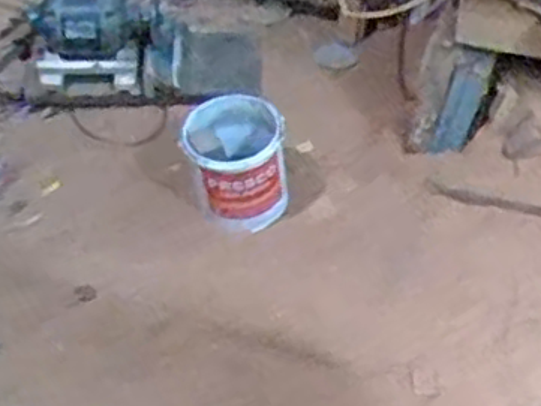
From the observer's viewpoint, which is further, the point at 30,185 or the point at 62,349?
the point at 30,185

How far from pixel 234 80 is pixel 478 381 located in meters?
0.986

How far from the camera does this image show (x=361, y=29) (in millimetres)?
2072

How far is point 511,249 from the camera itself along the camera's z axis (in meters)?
1.614

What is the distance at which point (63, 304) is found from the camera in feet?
5.457

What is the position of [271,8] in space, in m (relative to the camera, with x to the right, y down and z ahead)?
(0.003, -0.485, 2.257)

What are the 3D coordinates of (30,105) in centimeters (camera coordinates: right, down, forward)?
(-54.4, -22.1, 203.2)

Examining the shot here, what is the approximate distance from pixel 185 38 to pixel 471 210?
0.829m

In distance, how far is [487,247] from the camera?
1.631m

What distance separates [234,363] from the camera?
150.8cm

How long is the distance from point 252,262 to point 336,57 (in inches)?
24.57

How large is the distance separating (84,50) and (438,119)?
31.74 inches

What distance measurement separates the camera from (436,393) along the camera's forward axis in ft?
4.743

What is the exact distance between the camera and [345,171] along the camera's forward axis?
179.0 centimetres

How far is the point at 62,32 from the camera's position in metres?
2.010

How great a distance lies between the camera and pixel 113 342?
1.573m

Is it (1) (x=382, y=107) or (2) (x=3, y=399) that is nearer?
(2) (x=3, y=399)

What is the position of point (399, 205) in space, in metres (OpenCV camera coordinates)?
(0.245, 0.006, 1.713)

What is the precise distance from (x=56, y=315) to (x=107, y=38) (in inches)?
26.45

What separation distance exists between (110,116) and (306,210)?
534mm
